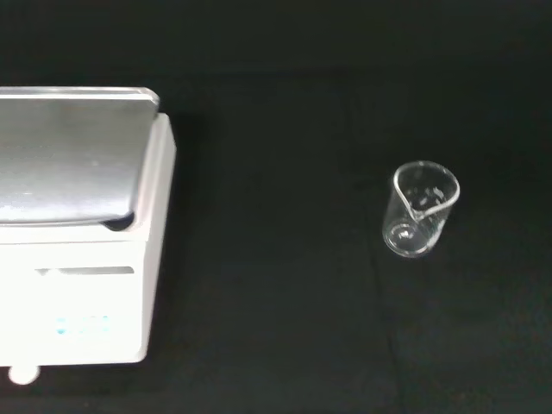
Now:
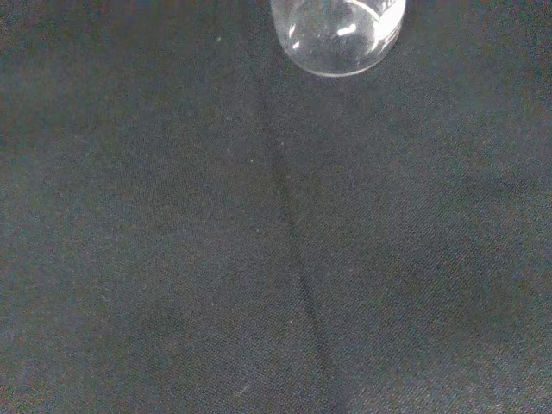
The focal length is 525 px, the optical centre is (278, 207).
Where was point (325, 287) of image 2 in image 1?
[400, 331]
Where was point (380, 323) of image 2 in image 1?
[422, 349]
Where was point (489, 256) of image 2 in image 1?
[468, 330]
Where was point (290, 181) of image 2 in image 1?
[386, 286]
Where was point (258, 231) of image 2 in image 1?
[371, 304]
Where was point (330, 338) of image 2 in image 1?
[401, 352]
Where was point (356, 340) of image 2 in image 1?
[412, 354]
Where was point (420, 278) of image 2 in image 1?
[440, 334]
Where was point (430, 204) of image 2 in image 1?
[446, 306]
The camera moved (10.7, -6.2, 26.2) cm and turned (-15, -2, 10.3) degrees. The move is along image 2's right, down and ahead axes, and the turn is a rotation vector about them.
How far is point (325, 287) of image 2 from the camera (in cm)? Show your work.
Match in image 1: (400, 331)
Lens distortion: small
Corrected for the turn = (400, 331) rotated by (15, 2, -10.3) degrees = (424, 168)
Parallax in y = 168 - 287 = -119 px
Pixels from centre = 168 - 207 = -39 px
Depth = (focal length * move down - pixels from centre * move ahead) / parallax = (525 * (-6.2) - (-39) * 26.2) / (-119) = (-3255 - (-1021.8)) / (-119) = -2233.2 / (-119) = 18.8 cm
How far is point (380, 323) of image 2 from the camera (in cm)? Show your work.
Match in image 1: (422, 349)
Lens distortion: small
Corrected for the turn = (422, 349) rotated by (15, 2, -10.3) degrees = (448, 181)
Parallax in y = 181 - 323 = -142 px
Pixels from centre = 181 - 207 = -26 px
Depth = (focal length * move down - pixels from centre * move ahead) / parallax = (525 * (-6.2) - (-26) * 26.2) / (-142) = (-3255 - (-681.2)) / (-142) = -2573.8 / (-142) = 18.1 cm
